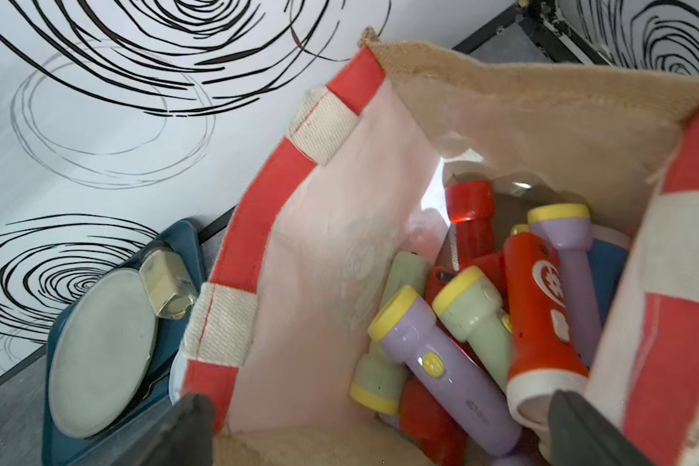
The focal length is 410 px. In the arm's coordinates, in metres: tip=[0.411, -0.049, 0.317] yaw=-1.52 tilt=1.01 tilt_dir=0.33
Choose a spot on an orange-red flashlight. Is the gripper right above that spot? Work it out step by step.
Orange-red flashlight: at (542, 316)
Where the gripper would land: (515, 415)
Offset right in the picture ≈ 0.030 m
Offset up in the picture ≈ 0.051 m
Picture right, in the arm's axes = (cos(yaw), sin(yaw)) = (cos(-1.52), sin(-1.52)) = (0.051, -0.999)
Picture up, in the arm's axes = (-sin(yaw), cos(yaw)) = (0.999, 0.051)
Move = offset right * picture right + offset up * picture up = 0.030 * (0.051, -0.999) + 0.051 * (0.999, 0.051) = (0.052, -0.027) m
New position = tip + move = (0.411, -0.049) + (0.052, -0.027) = (0.463, -0.076) m
Length of the move = sqrt(0.052^2 + (-0.027)^2) = 0.059 m
Lined up (within 0.02 m)? 0.059 >= 0.02, so no
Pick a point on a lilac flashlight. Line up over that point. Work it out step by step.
Lilac flashlight: at (447, 375)
Where the gripper would land: (515, 415)
Offset right in the picture ≈ -0.038 m
Offset up in the picture ≈ 0.023 m
Picture right, in the arm's axes = (cos(yaw), sin(yaw)) = (cos(-1.52), sin(-1.52)) = (0.051, -0.999)
Picture up, in the arm's axes = (-sin(yaw), cos(yaw)) = (0.999, 0.051)
Move = offset right * picture right + offset up * picture up = -0.038 * (0.051, -0.999) + 0.023 * (0.999, 0.051) = (0.021, 0.039) m
New position = tip + move = (0.411, -0.049) + (0.021, 0.039) = (0.432, -0.010) m
Length of the move = sqrt(0.021^2 + 0.039^2) = 0.044 m
Lined up to begin with (within 0.02 m)? 0.044 >= 0.02, so no
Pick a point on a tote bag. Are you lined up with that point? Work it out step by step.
Tote bag: at (316, 323)
Where the gripper would land: (515, 415)
Offset right in the picture ≈ -0.123 m
Offset up in the picture ≈ 0.053 m
Picture right, in the arm's axes = (cos(yaw), sin(yaw)) = (cos(-1.52), sin(-1.52)) = (0.051, -0.999)
Picture up, in the arm's axes = (-sin(yaw), cos(yaw)) = (0.999, 0.051)
Move = offset right * picture right + offset up * picture up = -0.123 * (0.051, -0.999) + 0.053 * (0.999, 0.051) = (0.047, 0.126) m
New position = tip + move = (0.411, -0.049) + (0.047, 0.126) = (0.458, 0.077) m
Length of the move = sqrt(0.047^2 + 0.126^2) = 0.134 m
Lined up (within 0.02 m)? 0.134 >= 0.02, so no
